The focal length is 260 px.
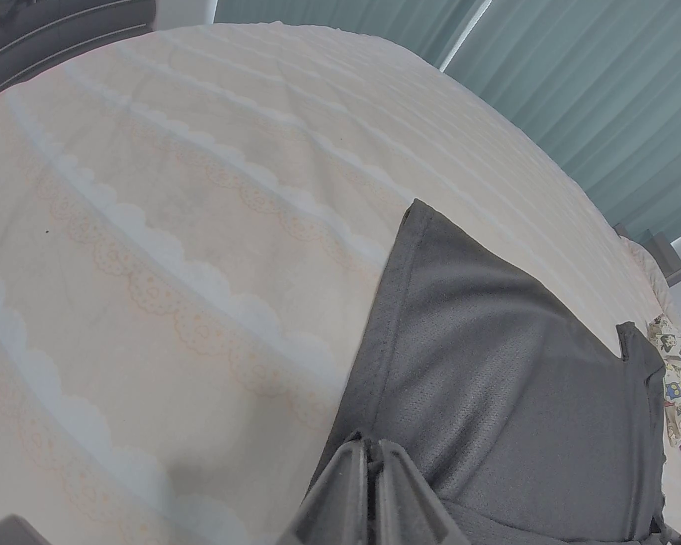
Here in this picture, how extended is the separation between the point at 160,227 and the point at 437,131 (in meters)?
0.37

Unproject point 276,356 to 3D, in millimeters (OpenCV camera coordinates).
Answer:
(-28, 35, 105)

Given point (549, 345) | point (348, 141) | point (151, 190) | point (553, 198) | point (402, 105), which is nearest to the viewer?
point (151, 190)

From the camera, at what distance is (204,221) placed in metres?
0.13

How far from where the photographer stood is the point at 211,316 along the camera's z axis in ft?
0.34

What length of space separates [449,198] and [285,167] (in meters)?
0.15

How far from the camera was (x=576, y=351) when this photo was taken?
0.569 ft

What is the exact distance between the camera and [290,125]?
210 millimetres

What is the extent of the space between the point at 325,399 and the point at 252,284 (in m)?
0.06

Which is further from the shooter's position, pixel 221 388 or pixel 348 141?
pixel 348 141

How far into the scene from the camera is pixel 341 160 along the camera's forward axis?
0.20 m

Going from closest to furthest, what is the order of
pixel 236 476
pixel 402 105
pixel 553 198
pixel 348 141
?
1. pixel 236 476
2. pixel 348 141
3. pixel 402 105
4. pixel 553 198

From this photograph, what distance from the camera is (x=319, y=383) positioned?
10.4 centimetres

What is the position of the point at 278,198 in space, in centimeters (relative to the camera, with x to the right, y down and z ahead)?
(-3.8, -4.5, 15.6)

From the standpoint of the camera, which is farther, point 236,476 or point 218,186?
point 218,186

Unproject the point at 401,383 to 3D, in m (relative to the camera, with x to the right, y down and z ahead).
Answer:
(0.028, 0.052, 0.112)

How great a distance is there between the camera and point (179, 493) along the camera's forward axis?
0.207 feet

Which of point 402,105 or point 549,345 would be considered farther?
point 402,105

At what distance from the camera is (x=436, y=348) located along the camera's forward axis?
0.13 m

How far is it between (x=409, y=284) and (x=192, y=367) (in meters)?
0.12

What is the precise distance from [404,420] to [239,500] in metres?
0.08

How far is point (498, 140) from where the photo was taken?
51.1cm

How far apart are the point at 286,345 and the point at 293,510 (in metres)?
0.07
